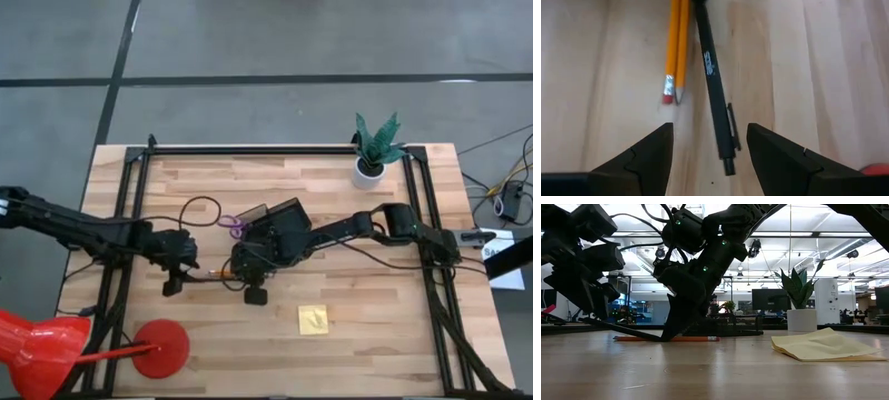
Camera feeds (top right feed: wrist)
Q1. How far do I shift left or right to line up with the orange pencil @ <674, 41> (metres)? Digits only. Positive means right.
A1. -0.025

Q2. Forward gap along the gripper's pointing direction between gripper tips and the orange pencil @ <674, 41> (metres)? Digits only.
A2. 0.070

